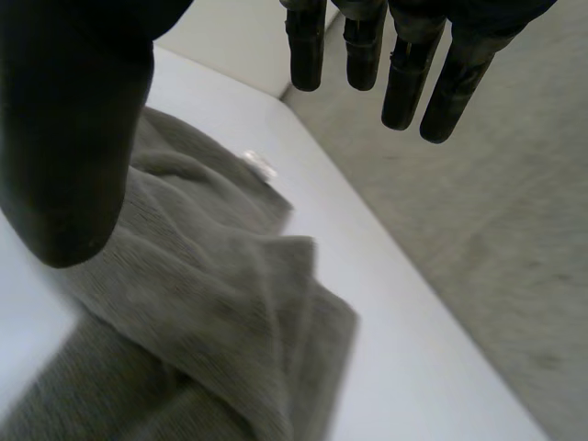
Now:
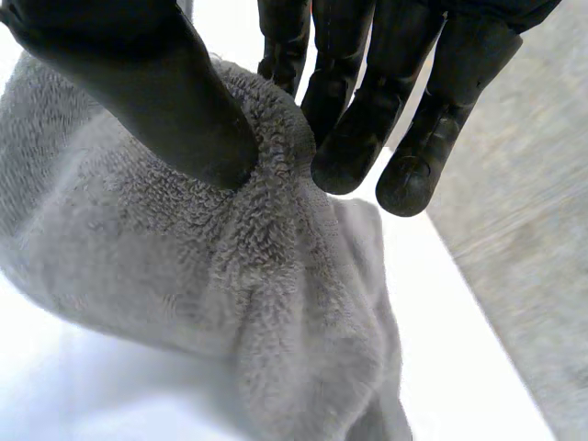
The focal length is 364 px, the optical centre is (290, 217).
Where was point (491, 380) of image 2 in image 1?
[469, 376]
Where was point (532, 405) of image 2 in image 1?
[509, 395]
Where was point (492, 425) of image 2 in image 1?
[476, 415]
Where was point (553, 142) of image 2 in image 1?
[484, 164]
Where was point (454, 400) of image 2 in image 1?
[438, 395]
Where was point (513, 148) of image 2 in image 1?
[454, 172]
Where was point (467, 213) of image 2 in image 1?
[426, 232]
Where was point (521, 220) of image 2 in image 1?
[471, 232]
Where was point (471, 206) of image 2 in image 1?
[429, 225]
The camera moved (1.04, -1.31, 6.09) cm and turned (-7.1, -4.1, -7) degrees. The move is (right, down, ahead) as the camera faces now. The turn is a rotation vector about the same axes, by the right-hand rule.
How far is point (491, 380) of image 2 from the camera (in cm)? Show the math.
Same point in image 1: (469, 376)
Lens distortion: small
With the camera's turn undone = (469, 376) rotated by (7.1, 4.1, 7) degrees = (475, 351)
Disparity in y = 351 - 380 = -29 px
Pixels from centre = 351 - 217 = 134 px
Depth = (focal length * move down - pixels from centre * move ahead) / disparity = (364 * (-1.31) - 134 * 6.09) / (-29) = (-476.84 - 816.06) / (-29) = -1292.9 / (-29) = 44.6 cm
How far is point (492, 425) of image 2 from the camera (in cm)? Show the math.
Same point in image 1: (476, 415)
Lens distortion: small
With the camera's turn undone = (476, 415) rotated by (7.1, 4.1, 7) degrees = (475, 388)
Disparity in y = 388 - 425 = -37 px
Pixels from centre = 388 - 217 = 171 px
Depth = (focal length * move down - pixels from centre * move ahead) / disparity = (364 * (-1.31) - 171 * 6.09) / (-37) = (-476.84 - 1041.39) / (-37) = -1518.23 / (-37) = 41.0 cm
